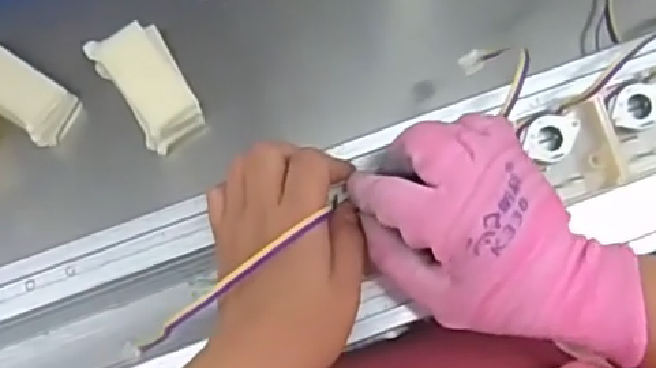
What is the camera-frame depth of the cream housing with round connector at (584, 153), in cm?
41.9
